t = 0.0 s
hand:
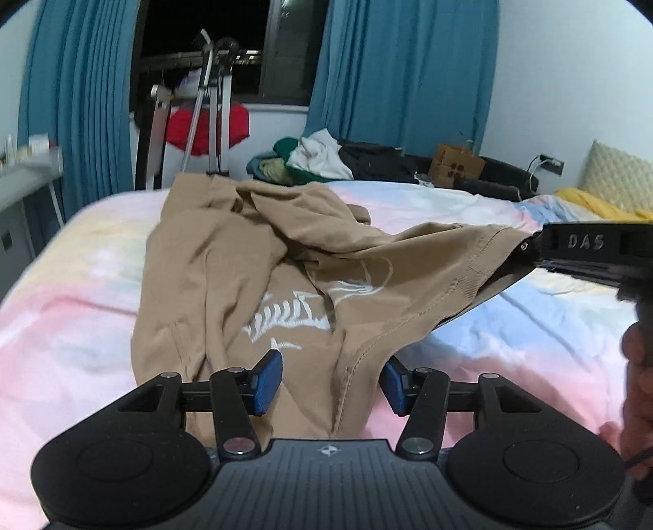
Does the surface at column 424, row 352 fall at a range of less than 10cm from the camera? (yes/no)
no

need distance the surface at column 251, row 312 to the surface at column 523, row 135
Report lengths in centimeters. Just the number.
212.8

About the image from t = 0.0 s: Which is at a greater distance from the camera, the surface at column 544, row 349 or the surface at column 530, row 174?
surface at column 530, row 174

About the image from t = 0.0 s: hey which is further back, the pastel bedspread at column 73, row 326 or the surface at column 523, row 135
surface at column 523, row 135

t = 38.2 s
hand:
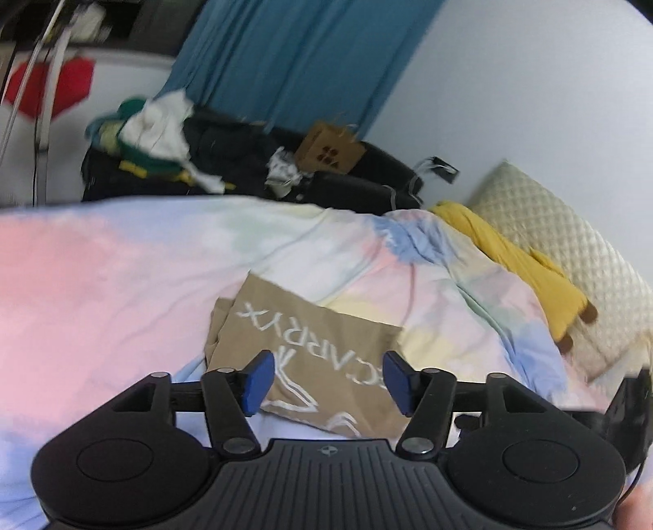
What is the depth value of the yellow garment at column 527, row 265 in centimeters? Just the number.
92.9

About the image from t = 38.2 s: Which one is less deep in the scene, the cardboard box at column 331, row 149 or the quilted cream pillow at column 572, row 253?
quilted cream pillow

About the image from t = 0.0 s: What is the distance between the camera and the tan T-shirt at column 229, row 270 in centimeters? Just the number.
32.3

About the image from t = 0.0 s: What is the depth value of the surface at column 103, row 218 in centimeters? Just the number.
47.4

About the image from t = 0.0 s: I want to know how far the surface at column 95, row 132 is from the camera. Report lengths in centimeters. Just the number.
147.0

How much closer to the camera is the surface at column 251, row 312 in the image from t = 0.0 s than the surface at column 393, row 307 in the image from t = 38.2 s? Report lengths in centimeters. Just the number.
33.8

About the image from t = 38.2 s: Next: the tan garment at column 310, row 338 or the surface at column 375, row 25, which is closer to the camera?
tan garment at column 310, row 338

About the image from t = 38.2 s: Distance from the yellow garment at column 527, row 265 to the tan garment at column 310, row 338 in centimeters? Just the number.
92.4

